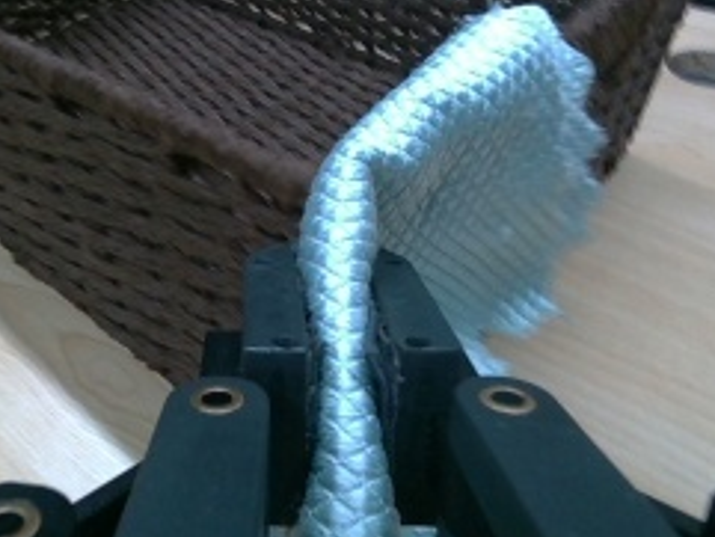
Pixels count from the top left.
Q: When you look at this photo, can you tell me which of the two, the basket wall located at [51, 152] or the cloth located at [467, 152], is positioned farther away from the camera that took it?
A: the basket wall
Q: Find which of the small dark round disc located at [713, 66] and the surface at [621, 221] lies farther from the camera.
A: the small dark round disc located at [713, 66]
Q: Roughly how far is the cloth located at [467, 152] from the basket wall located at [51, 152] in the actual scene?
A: about 14 cm
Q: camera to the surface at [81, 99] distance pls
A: about 16 cm
